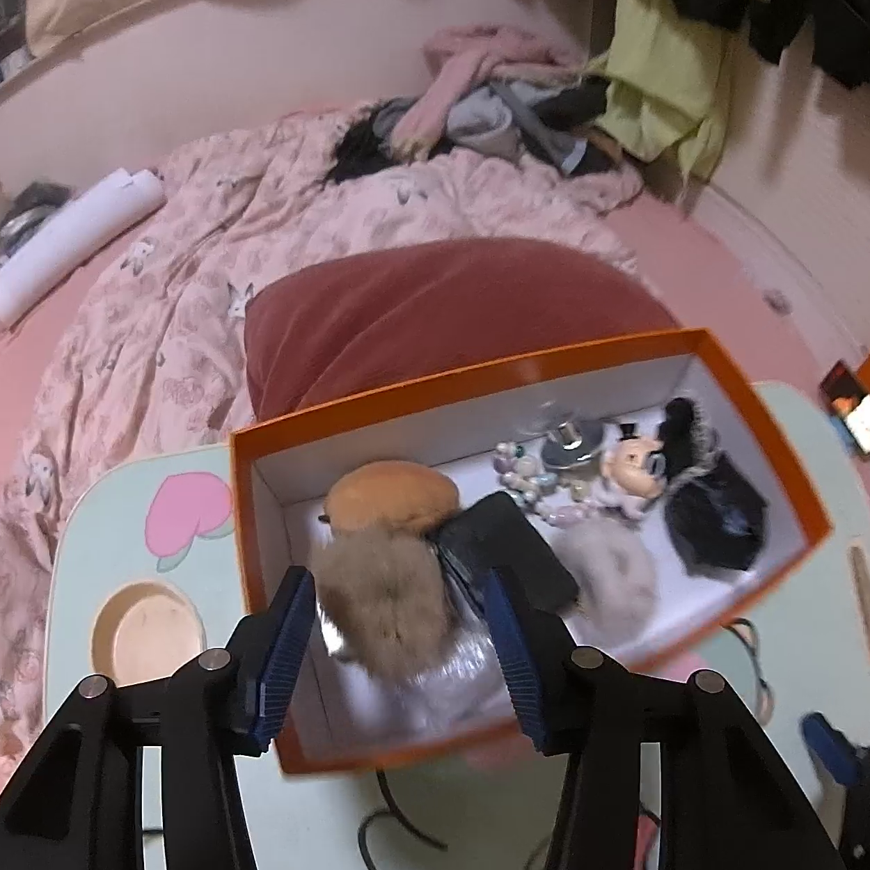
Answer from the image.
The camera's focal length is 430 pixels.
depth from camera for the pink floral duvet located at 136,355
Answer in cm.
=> 46.4 cm
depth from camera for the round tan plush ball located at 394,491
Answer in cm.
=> 16.2 cm
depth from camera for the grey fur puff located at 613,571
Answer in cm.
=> 15.3 cm
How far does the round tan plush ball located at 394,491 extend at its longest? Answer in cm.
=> 5.3 cm
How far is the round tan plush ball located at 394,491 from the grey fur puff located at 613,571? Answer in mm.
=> 94 mm
